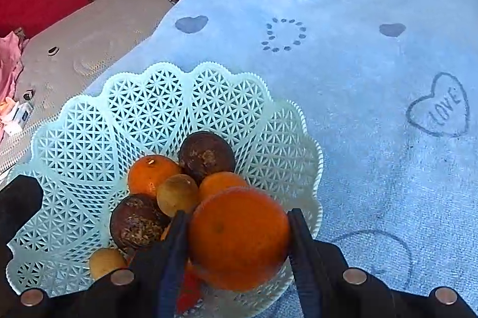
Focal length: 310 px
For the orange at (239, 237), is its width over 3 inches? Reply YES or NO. NO.
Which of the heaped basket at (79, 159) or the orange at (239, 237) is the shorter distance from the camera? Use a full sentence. For the heaped basket at (79, 159) versus the orange at (239, 237), closer to the camera is the orange.
